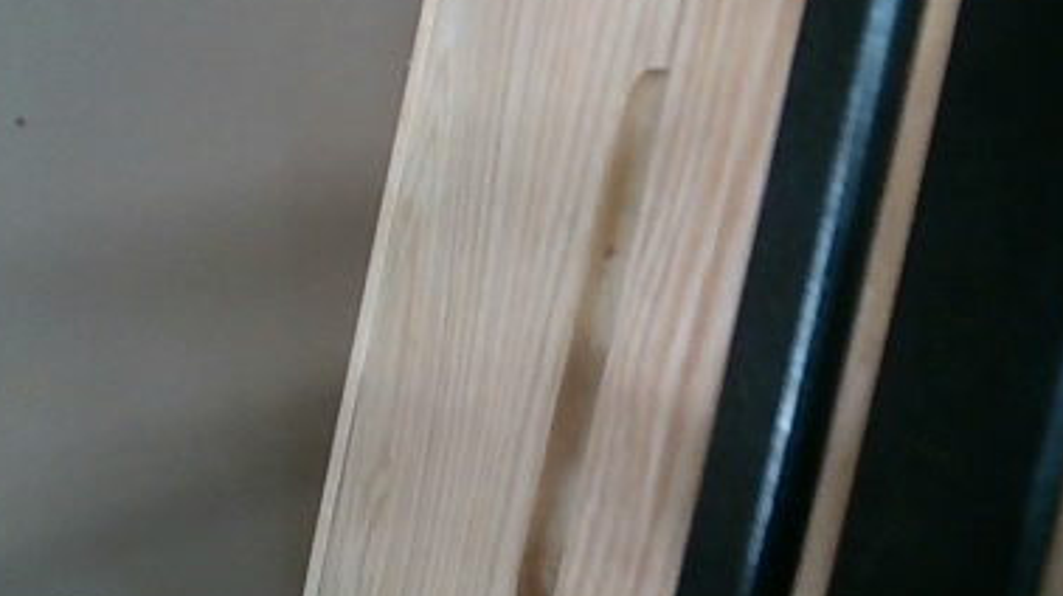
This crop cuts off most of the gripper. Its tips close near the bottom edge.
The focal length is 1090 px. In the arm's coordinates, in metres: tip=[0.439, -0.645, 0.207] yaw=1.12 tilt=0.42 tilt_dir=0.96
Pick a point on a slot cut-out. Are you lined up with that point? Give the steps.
Slot cut-out: pixel (586, 347)
Where the gripper would land: (209, 261)
Offset right in the picture ≈ 0.050 m
Offset up in the picture ≈ 0.013 m, ignoring height (the point only appears below the landing spot because of the viewpoint)
Picture right, in the arm's axes = (cos(yaw), sin(yaw)) = (cos(1.12), sin(1.12)) = (0.436, 0.900)
Picture up, in the arm's axes = (-sin(yaw), cos(yaw)) = (-0.900, 0.436)
Move = offset right * picture right + offset up * picture up = 0.050 * (0.436, 0.900) + 0.013 * (-0.900, 0.436) = (0.010, 0.051) m
New position = tip + move = (0.439, -0.645) + (0.010, 0.051) = (0.449, -0.594) m
Distance to move = sqrt(0.010^2 + 0.051^2) = 0.052 m
Lined up (within 0.02 m)? 0.052 >= 0.02, so no
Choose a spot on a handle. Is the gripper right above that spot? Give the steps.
Handle: pixel (797, 347)
Where the gripper would land: (209, 261)
Offset right in the picture ≈ 0.017 m
Offset up in the picture ≈ 0.053 m, ignoring height (the point only appears below the landing spot because of the viewpoint)
Picture right, in the arm's axes = (cos(yaw), sin(yaw)) = (cos(1.12), sin(1.12)) = (0.436, 0.900)
Picture up, in the arm's axes = (-sin(yaw), cos(yaw)) = (-0.900, 0.436)
Move = offset right * picture right + offset up * picture up = 0.017 * (0.436, 0.900) + 0.053 * (-0.900, 0.436) = (-0.040, 0.038) m
New position = tip + move = (0.439, -0.645) + (-0.040, 0.038) = (0.399, -0.607) m
Distance to move = sqrt((-0.040)^2 + 0.038^2) = 0.055 m
Lined up (within 0.02 m)? 0.055 >= 0.02, so no
